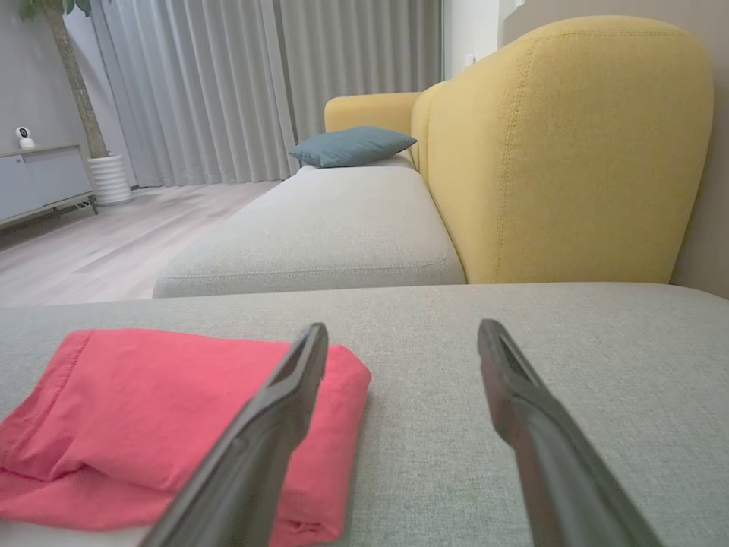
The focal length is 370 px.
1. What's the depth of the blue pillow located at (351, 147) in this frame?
about 1.69 meters
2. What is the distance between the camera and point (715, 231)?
about 0.48 meters
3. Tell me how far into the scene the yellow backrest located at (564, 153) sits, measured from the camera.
about 0.48 meters
